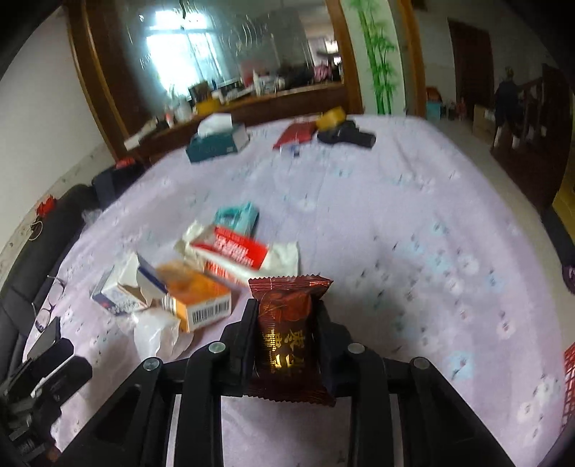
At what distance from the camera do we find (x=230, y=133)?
1.475ft

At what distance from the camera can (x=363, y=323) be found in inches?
5.84

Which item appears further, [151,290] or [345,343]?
[151,290]

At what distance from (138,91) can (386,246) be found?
1565mm

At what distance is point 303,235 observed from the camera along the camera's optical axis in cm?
23.0

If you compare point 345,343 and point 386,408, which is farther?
point 345,343

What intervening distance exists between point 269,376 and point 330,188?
0.811 ft

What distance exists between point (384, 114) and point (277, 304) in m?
0.980

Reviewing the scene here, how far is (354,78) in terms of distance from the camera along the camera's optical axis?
1.883 feet

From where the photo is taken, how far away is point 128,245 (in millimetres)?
320

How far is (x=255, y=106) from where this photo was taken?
0.704 meters

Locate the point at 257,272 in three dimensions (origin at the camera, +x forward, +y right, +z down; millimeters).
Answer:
(176, -21, 19)

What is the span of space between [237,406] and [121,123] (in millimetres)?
1482

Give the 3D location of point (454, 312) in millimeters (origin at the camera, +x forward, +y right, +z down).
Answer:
(127, 132, 50)

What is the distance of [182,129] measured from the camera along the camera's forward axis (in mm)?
813

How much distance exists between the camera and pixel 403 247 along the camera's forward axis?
185 millimetres
